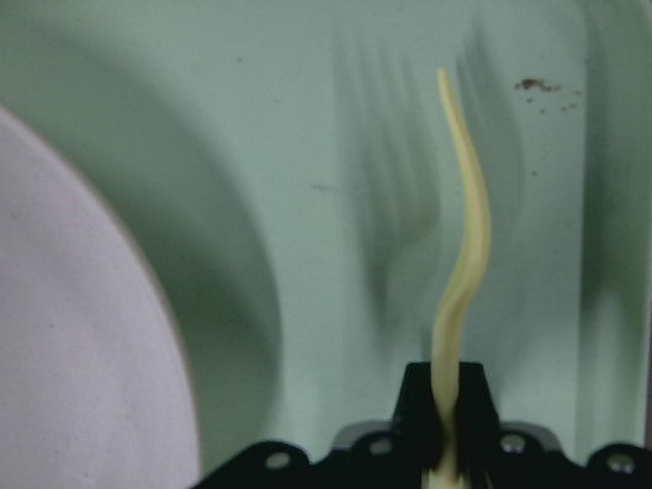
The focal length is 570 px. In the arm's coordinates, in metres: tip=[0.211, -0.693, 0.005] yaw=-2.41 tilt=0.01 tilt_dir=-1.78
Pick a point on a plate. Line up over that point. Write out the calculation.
Plate: at (96, 409)
Where the gripper would land: (439, 399)
Error right in the image ≈ -0.096 m
Error up in the image ≈ 0.000 m
Image right, in the arm's axes = (cos(yaw), sin(yaw)) = (cos(-2.41), sin(-2.41)) = (-0.744, -0.668)
Image up, in the arm's axes = (-sin(yaw), cos(yaw)) = (0.668, -0.744)
Move = error right * image right + error up * image up = -0.096 * (-0.744, -0.668) + 0.000 * (0.668, -0.744) = (0.071, 0.064) m
Goal = tip + move = (0.211, -0.693) + (0.071, 0.064) = (0.282, -0.629) m
Distance to move = sqrt(0.071^2 + 0.064^2) = 0.096 m
Lined up before the move (within 0.02 m)? 0.096 >= 0.02, so no
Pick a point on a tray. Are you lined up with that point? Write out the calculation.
Tray: at (234, 76)
Where the gripper would land: (439, 399)
Error right in the image ≈ -0.051 m
Error up in the image ≈ 0.090 m
Image right, in the arm's axes = (cos(yaw), sin(yaw)) = (cos(-2.41), sin(-2.41)) = (-0.744, -0.668)
Image up, in the arm's axes = (-sin(yaw), cos(yaw)) = (0.668, -0.744)
Move = error right * image right + error up * image up = -0.051 * (-0.744, -0.668) + 0.090 * (0.668, -0.744) = (0.098, -0.033) m
Goal = tip + move = (0.211, -0.693) + (0.098, -0.033) = (0.309, -0.726) m
Distance to move = sqrt(0.098^2 + (-0.033)^2) = 0.103 m
Lined up (within 0.02 m)? 0.103 >= 0.02, so no
